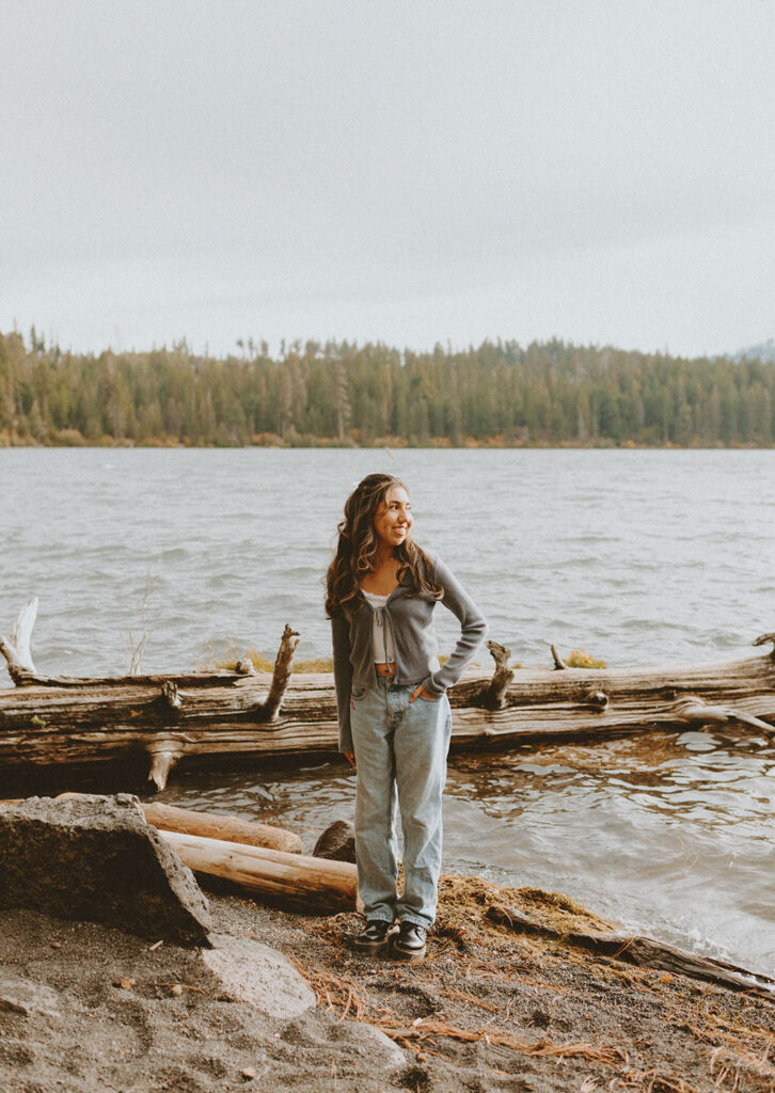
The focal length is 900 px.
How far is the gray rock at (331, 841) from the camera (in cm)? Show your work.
Opposite edges: (340, 819), (340, 861)
Real size ≈ 26.8 cm
Size in pixels = 861 - 819 = 42 px
Depth = focal length * real size / size in pixels = 900 * 26.8 / 42 = 574.3 cm
